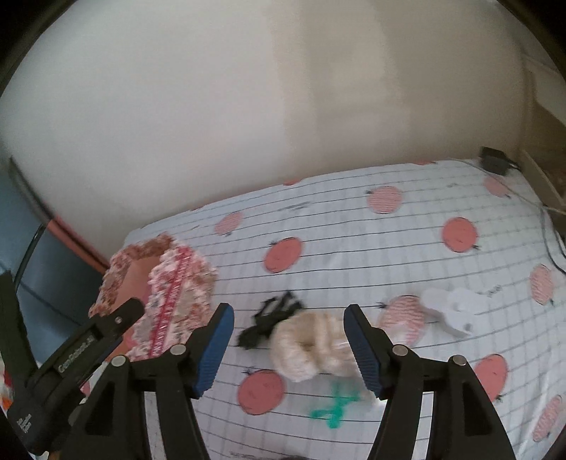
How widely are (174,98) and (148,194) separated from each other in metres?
0.36

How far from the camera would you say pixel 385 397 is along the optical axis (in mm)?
58

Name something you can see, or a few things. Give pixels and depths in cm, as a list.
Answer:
- green squiggle [336,403]: 19.7 cm
- fuzzy cream scrunchie [311,349]: 21.8 cm

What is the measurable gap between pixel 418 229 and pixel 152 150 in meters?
0.64

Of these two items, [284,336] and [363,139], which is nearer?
[284,336]

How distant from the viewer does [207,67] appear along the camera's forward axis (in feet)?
1.01

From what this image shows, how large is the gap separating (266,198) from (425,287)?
376 millimetres

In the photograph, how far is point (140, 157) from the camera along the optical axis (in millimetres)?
490

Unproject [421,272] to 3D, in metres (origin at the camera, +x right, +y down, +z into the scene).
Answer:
(0.184, 0.036, 0.248)

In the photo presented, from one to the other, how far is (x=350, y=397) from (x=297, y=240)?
0.26m

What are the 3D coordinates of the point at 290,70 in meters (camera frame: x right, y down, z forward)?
(0.012, -0.338, 0.318)

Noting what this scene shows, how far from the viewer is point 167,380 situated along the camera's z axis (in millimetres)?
54

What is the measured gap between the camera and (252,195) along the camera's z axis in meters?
0.53

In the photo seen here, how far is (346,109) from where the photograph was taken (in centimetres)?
37.2

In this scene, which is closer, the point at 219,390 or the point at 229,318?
the point at 229,318

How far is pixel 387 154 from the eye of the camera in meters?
0.43

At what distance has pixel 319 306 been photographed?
0.945 feet

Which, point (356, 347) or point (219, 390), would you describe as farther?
point (219, 390)
